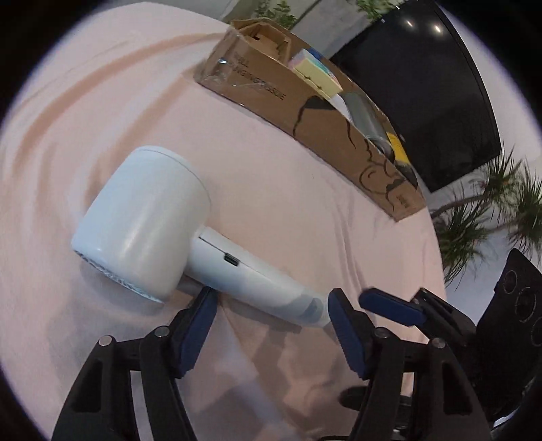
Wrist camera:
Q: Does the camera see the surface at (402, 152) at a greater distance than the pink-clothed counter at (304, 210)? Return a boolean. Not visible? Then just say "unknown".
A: True.
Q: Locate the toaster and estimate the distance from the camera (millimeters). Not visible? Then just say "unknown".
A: unknown
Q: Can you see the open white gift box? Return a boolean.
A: False
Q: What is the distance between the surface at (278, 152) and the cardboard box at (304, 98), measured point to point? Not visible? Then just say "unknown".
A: About 70 millimeters.
